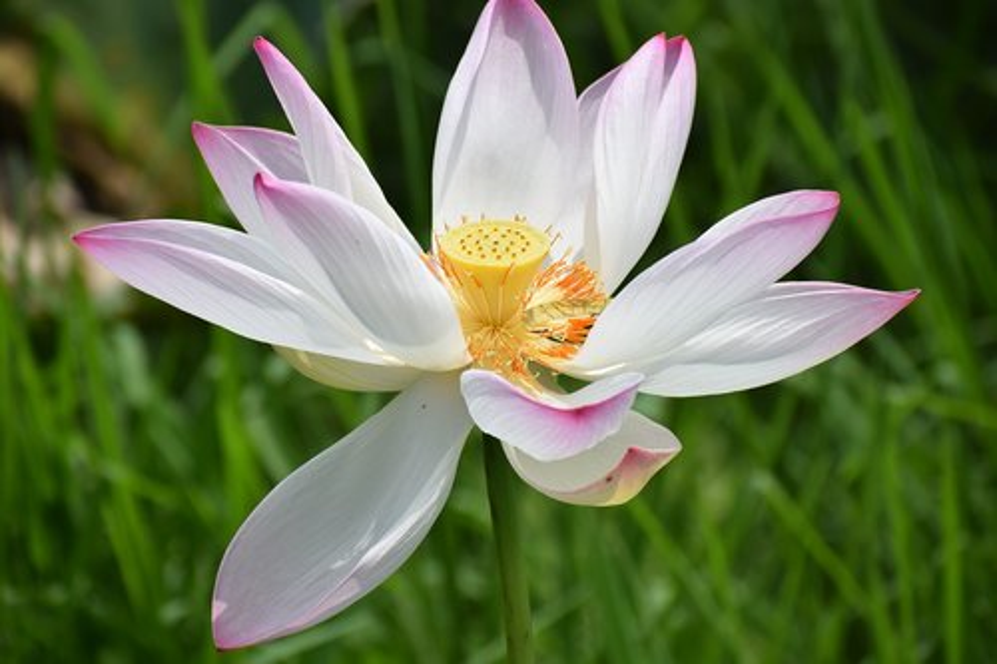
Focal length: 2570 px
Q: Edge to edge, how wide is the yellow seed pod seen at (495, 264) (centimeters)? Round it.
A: About 3cm
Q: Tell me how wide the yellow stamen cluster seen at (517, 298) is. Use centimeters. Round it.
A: About 5cm
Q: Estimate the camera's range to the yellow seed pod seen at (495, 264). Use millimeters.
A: About 655mm
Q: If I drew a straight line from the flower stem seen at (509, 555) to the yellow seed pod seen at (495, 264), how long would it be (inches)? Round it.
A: About 4in
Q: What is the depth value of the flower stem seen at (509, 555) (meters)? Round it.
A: About 0.57m
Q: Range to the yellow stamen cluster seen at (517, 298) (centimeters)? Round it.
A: About 67cm
